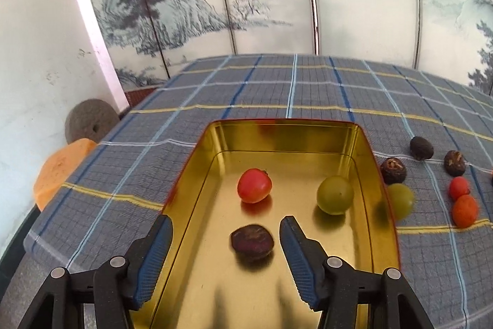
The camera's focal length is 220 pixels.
After swapping the positions of the red fruit located at (254, 183) and the green fruit located at (334, 196) in an editor, which side of the red fruit located at (254, 183) is the green fruit located at (334, 196) on, left or right?
Left
Suppose the image were accidentally flipped top-to-bottom. On which side of centre would the green fruit located at (334, 196) then be, left or right?
Right
